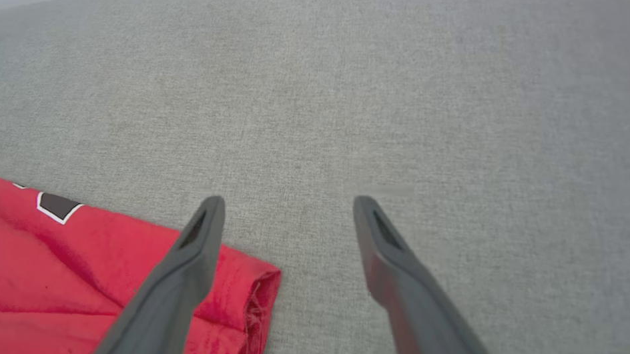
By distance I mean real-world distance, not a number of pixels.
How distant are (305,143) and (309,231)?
0.07 meters

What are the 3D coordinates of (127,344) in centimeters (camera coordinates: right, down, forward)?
(-3.5, 3.2, 5.7)

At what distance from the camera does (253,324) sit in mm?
172

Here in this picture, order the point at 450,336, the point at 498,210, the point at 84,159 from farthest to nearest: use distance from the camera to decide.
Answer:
the point at 84,159, the point at 498,210, the point at 450,336

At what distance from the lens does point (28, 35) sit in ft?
1.20

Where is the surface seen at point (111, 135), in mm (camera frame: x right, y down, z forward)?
(-166, -34, 251)

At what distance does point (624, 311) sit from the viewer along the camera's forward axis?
0.579 feet

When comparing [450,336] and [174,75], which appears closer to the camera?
[450,336]

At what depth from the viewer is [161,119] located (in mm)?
254

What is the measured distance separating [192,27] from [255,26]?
67 millimetres

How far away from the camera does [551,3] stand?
0.980 feet

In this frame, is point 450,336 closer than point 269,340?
Yes

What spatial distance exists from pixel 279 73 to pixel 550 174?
0.662 feet

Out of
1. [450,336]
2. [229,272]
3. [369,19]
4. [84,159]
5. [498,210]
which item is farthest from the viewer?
[369,19]

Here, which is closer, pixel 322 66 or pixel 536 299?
pixel 536 299

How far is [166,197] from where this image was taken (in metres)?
0.22

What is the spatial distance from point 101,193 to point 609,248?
0.33 metres

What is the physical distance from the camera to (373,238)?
8.9cm

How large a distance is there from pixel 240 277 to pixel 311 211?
0.06 meters

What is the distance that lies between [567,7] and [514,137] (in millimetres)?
162

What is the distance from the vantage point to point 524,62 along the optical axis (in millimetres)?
259

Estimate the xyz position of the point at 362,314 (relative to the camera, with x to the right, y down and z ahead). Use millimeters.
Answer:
(25, 75, 179)

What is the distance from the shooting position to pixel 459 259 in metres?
0.19
